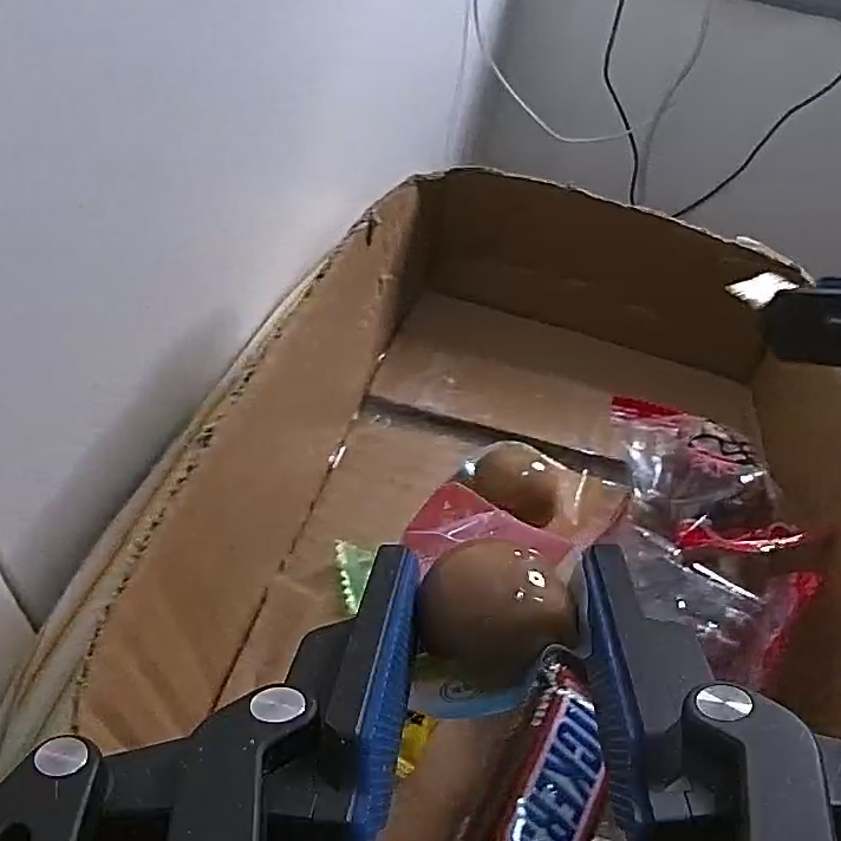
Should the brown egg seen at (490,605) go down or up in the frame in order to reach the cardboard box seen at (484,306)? Up
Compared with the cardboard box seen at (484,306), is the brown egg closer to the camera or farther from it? Closer
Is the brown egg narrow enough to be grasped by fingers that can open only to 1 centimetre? Nope
